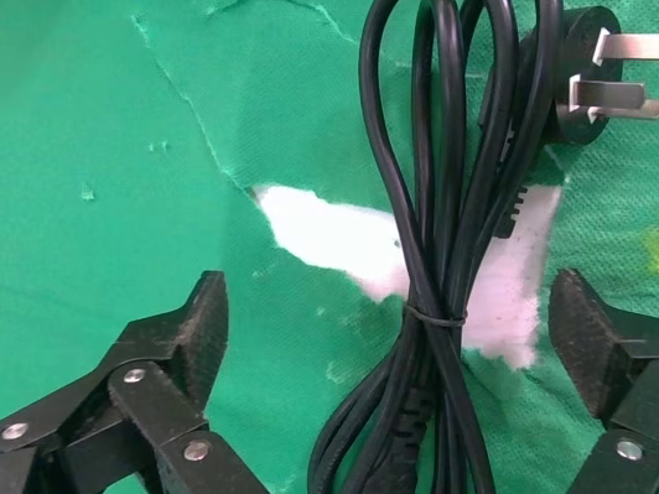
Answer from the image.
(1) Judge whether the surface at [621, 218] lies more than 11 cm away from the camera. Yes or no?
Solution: Yes
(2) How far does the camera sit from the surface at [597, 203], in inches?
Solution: 8.9 in from the camera.
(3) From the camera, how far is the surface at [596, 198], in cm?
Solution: I'd say 22.7 cm.
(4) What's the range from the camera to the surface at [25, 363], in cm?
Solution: Depth: 33.1 cm.
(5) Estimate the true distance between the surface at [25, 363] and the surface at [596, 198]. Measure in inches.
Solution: It's about 13.0 in.
